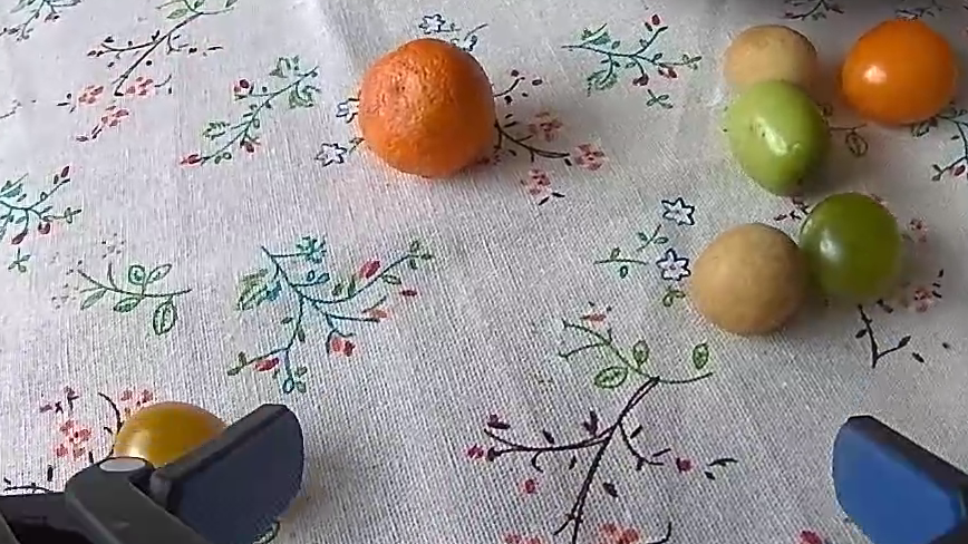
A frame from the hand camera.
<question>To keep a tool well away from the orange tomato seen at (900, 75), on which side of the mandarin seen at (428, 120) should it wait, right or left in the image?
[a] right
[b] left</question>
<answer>b</answer>
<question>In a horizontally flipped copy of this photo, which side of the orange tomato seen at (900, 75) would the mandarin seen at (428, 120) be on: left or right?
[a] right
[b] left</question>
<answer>a</answer>
